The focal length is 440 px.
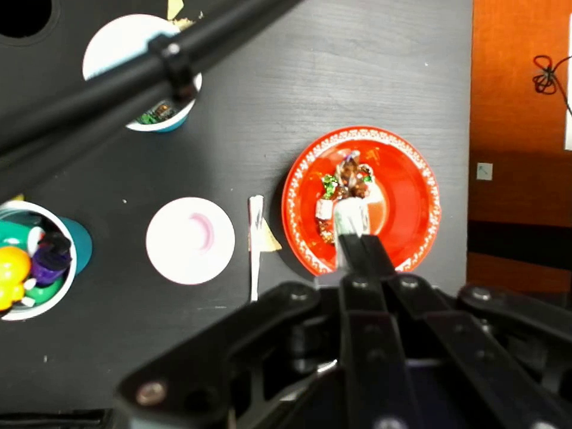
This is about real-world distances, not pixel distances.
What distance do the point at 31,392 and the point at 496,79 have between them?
4.724 feet

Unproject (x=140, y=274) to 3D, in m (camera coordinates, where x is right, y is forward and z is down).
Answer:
(-0.162, 0.486, 0.067)

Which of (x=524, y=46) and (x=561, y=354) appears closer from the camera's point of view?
(x=561, y=354)

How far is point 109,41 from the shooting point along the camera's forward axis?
37.2 centimetres

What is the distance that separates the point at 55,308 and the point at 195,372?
45.3 cm

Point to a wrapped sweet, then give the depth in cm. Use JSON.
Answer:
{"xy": [350, 176], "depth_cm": 50.5}

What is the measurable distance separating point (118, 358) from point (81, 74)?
0.314 meters

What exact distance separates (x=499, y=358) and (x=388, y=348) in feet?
0.072

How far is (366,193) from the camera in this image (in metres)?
0.515

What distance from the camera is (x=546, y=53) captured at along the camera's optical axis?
1409mm

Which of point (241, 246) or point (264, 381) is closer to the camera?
point (264, 381)

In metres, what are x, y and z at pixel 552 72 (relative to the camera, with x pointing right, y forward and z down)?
(0.605, 1.007, -0.322)

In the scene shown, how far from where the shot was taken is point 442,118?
1.773 feet

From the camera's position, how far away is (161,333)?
49.1cm

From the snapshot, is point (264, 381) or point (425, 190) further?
point (425, 190)

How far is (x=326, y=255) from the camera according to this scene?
0.500 metres

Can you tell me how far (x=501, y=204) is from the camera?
1393 millimetres

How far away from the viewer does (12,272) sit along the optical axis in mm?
331
